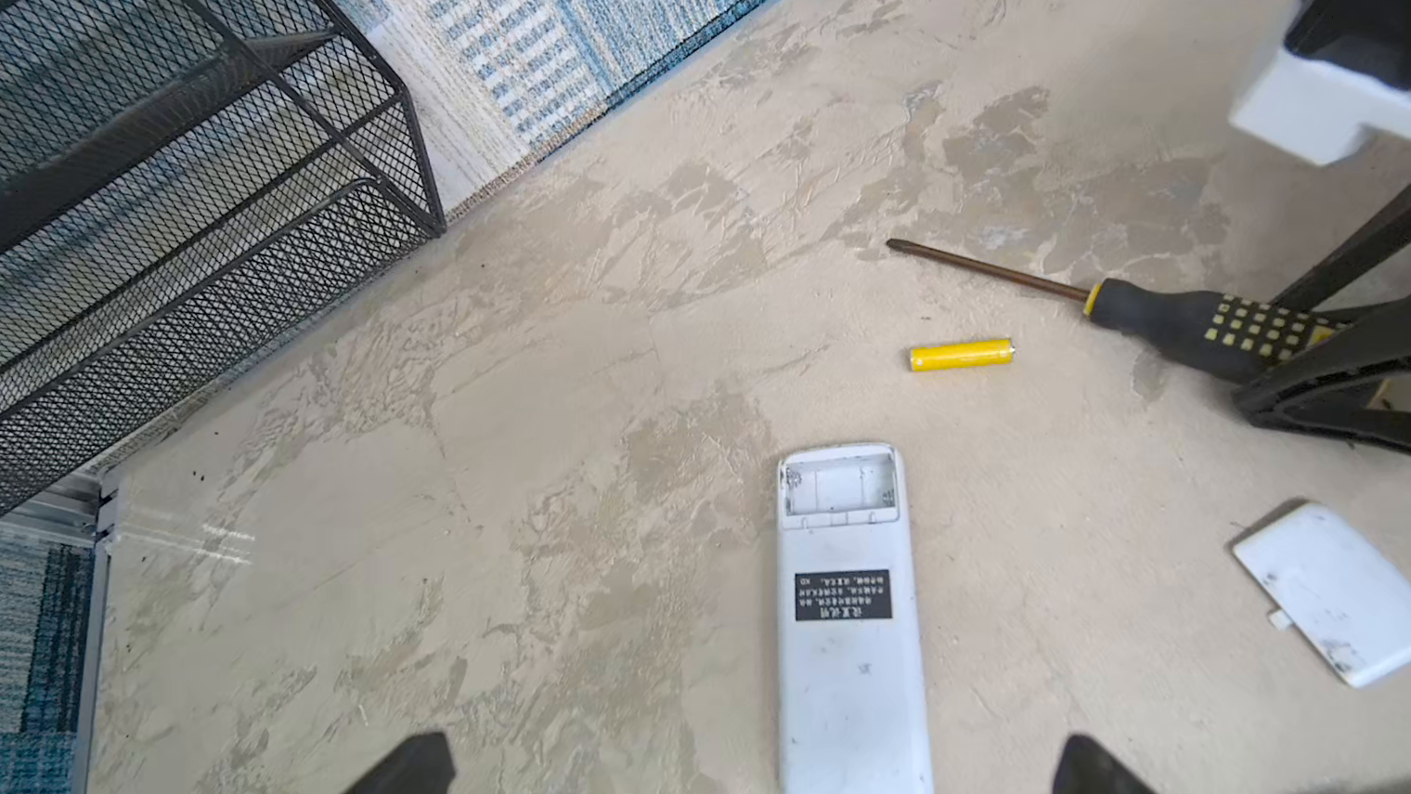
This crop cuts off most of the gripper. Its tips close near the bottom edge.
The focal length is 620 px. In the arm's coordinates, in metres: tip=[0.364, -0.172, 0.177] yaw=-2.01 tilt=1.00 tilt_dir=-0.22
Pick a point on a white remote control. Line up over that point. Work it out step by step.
White remote control: pixel (858, 783)
Going straight down, the gripper lands at: (876, 772)
Gap right in the image: about -0.007 m
Gap up in the image: about -0.003 m
Image right, in the arm's axes = (cos(yaw), sin(yaw)) = (cos(-2.01), sin(-2.01)) = (-0.425, -0.905)
Image up, in the arm's axes = (-sin(yaw), cos(yaw)) = (0.905, -0.425)
Move = gap right * image right + gap up * image up = -0.007 * (-0.425, -0.905) + (-0.003) * (0.905, -0.425) = (0.000, 0.008) m
New position = tip + move = (0.364, -0.172) + (0.000, 0.008) = (0.364, -0.164) m
Distance to move = sqrt(0.000^2 + 0.008^2) = 0.008 m
Lined up before the move (within 0.02 m)? 0.008 < 0.02, so yes
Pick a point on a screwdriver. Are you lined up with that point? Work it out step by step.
Screwdriver: pixel (1223, 333)
Going straight down, the gripper lands at: (876, 772)
Gap right in the image: about 0.141 m
Gap up in the image: about 0.130 m
Image right, in the arm's axes = (cos(yaw), sin(yaw)) = (cos(-2.01), sin(-2.01)) = (-0.425, -0.905)
Image up, in the arm's axes = (-sin(yaw), cos(yaw)) = (0.905, -0.425)
Move = gap right * image right + gap up * image up = 0.141 * (-0.425, -0.905) + 0.130 * (0.905, -0.425) = (0.058, -0.183) m
New position = tip + move = (0.364, -0.172) + (0.058, -0.183) = (0.422, -0.355) m
Distance to move = sqrt(0.058^2 + (-0.183)^2) = 0.192 m
Lined up (within 0.02 m)? 0.192 >= 0.02, so no
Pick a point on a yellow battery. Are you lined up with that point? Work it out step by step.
Yellow battery: pixel (981, 353)
Going straight down, the gripper lands at: (876, 772)
Gap right in the image: about 0.060 m
Gap up in the image: about 0.149 m
Image right, in the arm's axes = (cos(yaw), sin(yaw)) = (cos(-2.01), sin(-2.01)) = (-0.425, -0.905)
Image up, in the arm's axes = (-sin(yaw), cos(yaw)) = (0.905, -0.425)
Move = gap right * image right + gap up * image up = 0.060 * (-0.425, -0.905) + 0.149 * (0.905, -0.425) = (0.109, -0.118) m
New position = tip + move = (0.364, -0.172) + (0.109, -0.118) = (0.473, -0.290) m
Distance to move = sqrt(0.109^2 + (-0.118)^2) = 0.161 m
Lined up (within 0.02 m)? 0.161 >= 0.02, so no
